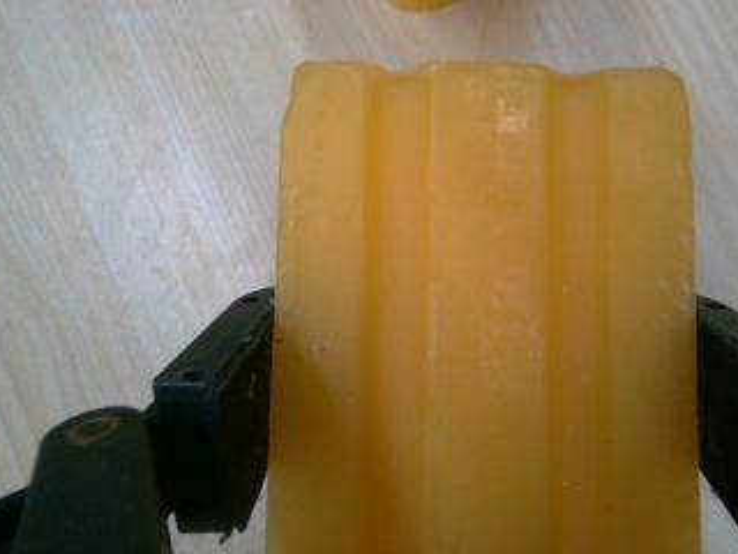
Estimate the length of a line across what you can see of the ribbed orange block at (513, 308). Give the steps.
Physical size ~ 6.8 cm
Edges: (277, 308), (695, 308)
Size in pixels = 695 - 277 = 418 px
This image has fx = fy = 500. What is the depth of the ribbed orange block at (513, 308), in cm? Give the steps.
Distance from the camera = focal length * physical size / size in pixels = 500 * 6.8 / 418 = 8.1 cm
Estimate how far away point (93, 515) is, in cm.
4.9
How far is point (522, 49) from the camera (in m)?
0.16
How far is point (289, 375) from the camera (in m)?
0.08
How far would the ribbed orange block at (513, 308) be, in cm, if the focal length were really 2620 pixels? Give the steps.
Distance from the camera = focal length * physical size / size in pixels = 2620 * 6.8 / 418 = 42.6 cm
